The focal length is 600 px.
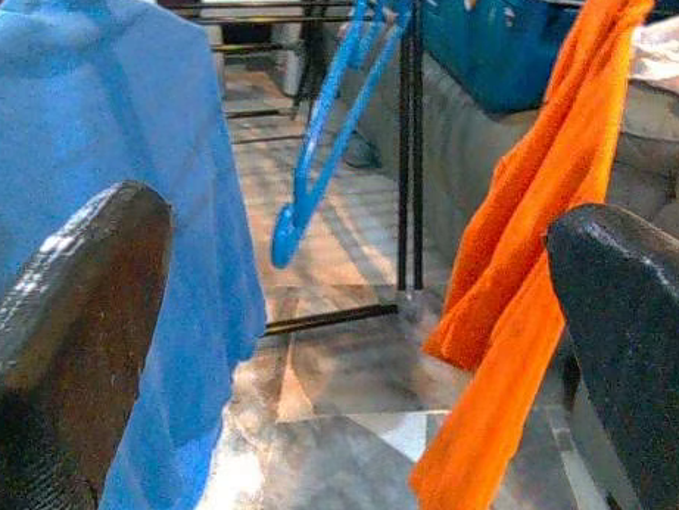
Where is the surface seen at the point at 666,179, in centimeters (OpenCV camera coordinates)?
(39.1, -9.2, 72.5)

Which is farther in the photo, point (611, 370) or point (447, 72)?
point (447, 72)

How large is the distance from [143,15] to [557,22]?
64.1 centimetres

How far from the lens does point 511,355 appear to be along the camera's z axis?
1.763 feet

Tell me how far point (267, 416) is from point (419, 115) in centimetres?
56.3

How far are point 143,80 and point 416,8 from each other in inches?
26.83

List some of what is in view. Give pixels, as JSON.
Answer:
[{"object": "empty blue hanger", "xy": [333, 114]}]

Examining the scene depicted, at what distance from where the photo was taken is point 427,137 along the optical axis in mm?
1094

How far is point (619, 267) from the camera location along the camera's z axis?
0.085 metres

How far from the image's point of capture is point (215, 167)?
1.588 ft

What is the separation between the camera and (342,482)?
93.2 centimetres

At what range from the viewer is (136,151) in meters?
0.396

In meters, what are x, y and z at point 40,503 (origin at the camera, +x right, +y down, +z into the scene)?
(-0.033, 0.027, 0.065)

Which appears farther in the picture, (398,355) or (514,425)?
(398,355)

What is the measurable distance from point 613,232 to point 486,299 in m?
0.517

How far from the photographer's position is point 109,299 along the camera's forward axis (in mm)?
74

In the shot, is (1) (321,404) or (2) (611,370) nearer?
(2) (611,370)

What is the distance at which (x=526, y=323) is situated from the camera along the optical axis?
518mm
